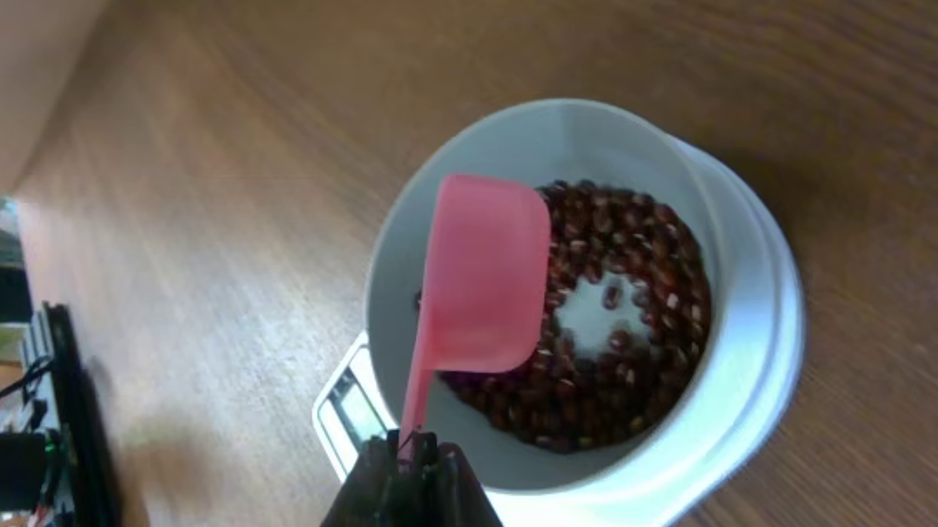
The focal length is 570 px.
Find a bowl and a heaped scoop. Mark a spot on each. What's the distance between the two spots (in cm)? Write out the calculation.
Bowl: at (573, 141), depth: about 19.0 cm
Heaped scoop: at (491, 224), depth: about 11.4 cm
Difference in the image plane: about 5.0 cm
Depth difference = 19.0 - 11.4 = 7.6 cm
Total distance = sqrt(difference in the image plane^2 + depth difference^2) = sqrt(5.0^2 + 7.6^2) = 9.1 cm
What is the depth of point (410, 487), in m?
0.075
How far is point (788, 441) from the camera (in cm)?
19.0
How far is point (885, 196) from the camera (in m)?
0.190
